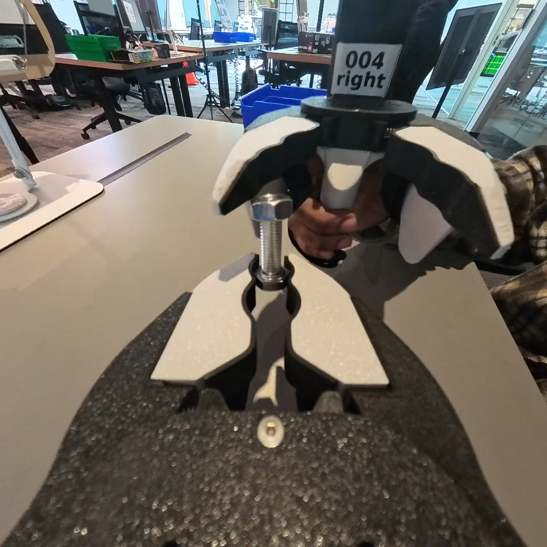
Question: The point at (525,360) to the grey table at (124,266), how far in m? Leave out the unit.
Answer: 0.436

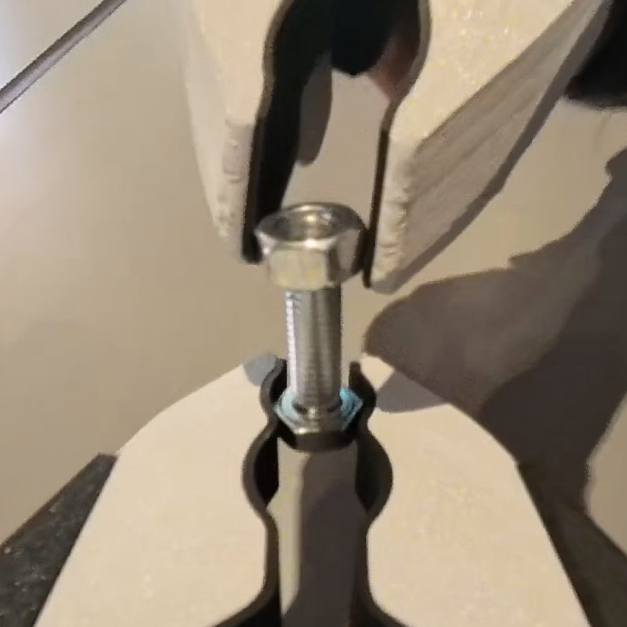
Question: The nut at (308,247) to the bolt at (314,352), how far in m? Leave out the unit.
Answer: 0.021

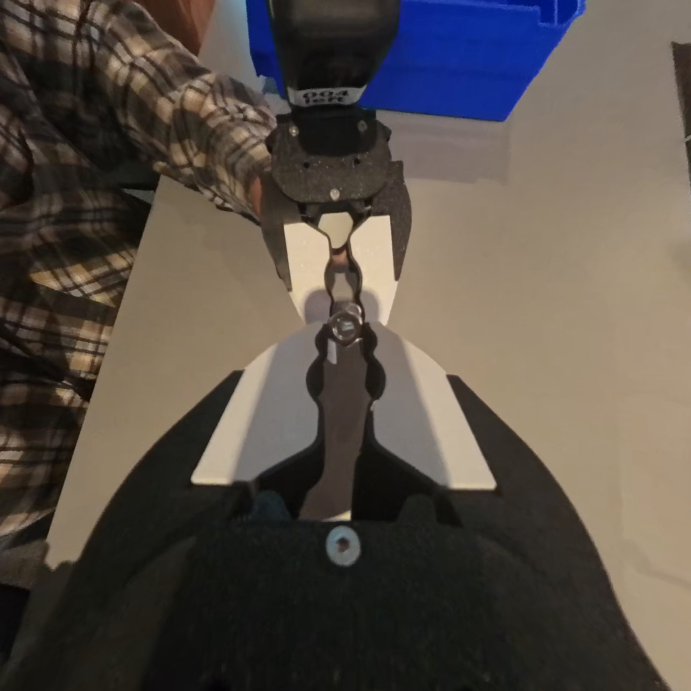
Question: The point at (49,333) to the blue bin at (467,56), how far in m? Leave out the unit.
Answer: 0.462

